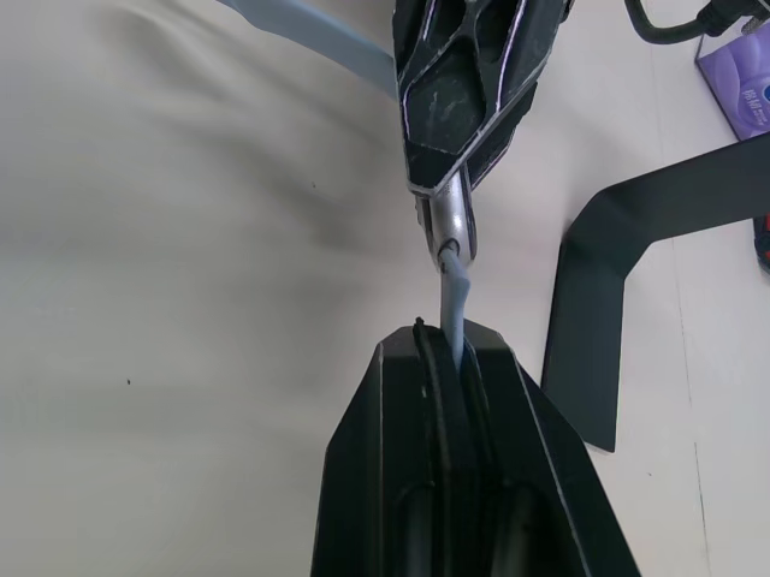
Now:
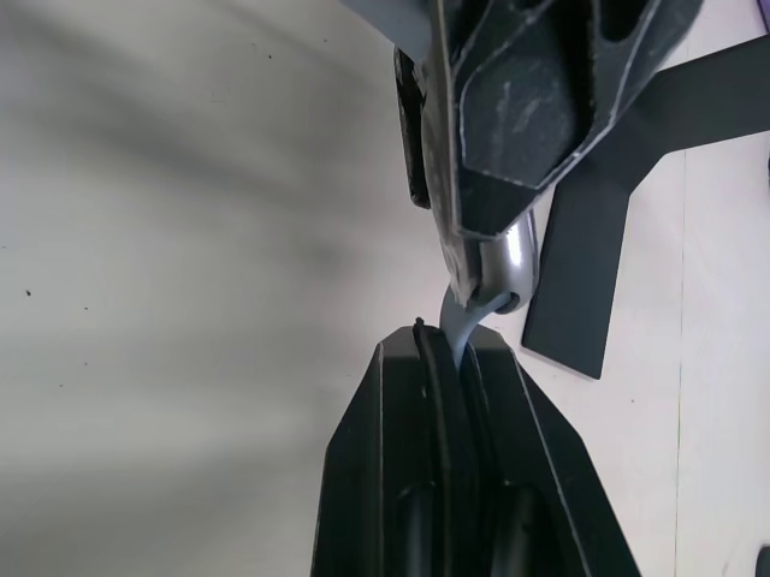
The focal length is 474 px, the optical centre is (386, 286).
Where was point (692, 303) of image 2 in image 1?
[699, 380]
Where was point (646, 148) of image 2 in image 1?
[634, 238]
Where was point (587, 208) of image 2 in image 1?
[587, 292]
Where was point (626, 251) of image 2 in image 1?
[627, 331]
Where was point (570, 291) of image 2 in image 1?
[578, 368]
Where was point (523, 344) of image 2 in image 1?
hidden
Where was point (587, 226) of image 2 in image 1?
[588, 308]
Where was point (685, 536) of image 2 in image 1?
out of view
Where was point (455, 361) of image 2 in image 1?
on the gripper
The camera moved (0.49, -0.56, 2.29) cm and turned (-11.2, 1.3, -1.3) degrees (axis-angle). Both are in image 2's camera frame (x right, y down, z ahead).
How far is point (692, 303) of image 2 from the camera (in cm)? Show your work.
Match in image 1: (699, 380)
Lens distortion: small
With the camera's turn undone = (699, 380) rotated by (11.2, -1.3, 1.3) degrees = (677, 292)
Shift in x = 677 - 692 = -15 px
Pixels from centre = 677 - 386 = 291 px
Depth = (focal length × move right - pixels from centre × move ahead) / shift = (474 × 0.49 - 291 × 2.29) / (-15) = (232.26 - 666.39) / (-15) = -434.13 / (-15) = 28.9 cm
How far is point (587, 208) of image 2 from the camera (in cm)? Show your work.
Match in image 1: (587, 292)
Lens distortion: small
With the camera's turn undone = (587, 292) rotated by (11.2, -1.3, 1.3) degrees = (578, 203)
Shift in x = 578 - 587 = -9 px, too small to triangulate
Estimated depth ≈ 21.4 cm
